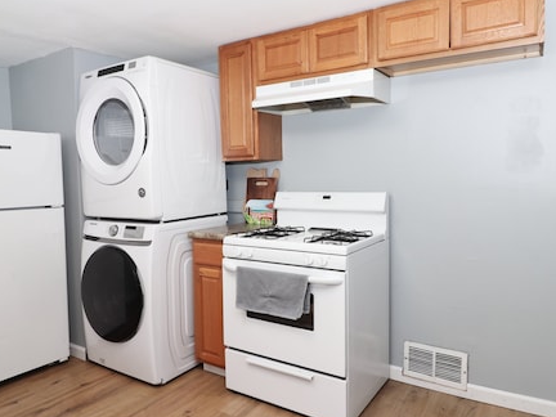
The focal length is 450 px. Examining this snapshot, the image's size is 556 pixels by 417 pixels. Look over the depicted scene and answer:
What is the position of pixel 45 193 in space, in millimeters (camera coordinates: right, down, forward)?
(-1512, -97, 2831)

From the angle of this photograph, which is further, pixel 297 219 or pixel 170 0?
pixel 297 219

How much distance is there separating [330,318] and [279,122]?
1.47 metres

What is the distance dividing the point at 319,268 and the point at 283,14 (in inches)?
55.3

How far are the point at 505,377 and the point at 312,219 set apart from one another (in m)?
1.37

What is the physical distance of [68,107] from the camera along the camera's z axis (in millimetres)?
3014

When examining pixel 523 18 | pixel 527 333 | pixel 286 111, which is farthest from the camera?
pixel 286 111

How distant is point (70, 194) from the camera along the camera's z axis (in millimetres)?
3096

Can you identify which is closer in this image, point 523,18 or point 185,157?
point 523,18

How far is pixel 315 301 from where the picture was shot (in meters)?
2.26

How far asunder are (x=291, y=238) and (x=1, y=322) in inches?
72.2

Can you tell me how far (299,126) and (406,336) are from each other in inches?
58.8

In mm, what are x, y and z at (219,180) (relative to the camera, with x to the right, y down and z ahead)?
(-413, -193, 3141)

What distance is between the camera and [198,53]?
3.23 meters

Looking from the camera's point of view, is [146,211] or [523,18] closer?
[523,18]

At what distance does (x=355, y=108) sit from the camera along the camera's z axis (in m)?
2.86

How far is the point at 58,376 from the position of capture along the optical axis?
283 centimetres

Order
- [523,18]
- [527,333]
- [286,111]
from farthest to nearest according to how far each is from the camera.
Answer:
[286,111], [527,333], [523,18]

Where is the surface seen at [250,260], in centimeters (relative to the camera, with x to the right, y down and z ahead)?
(-15, 28, 247)

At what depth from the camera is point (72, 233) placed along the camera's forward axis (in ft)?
10.2

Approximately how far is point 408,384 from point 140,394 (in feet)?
5.22

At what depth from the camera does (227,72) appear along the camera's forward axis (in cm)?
299

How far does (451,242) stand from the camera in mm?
2635
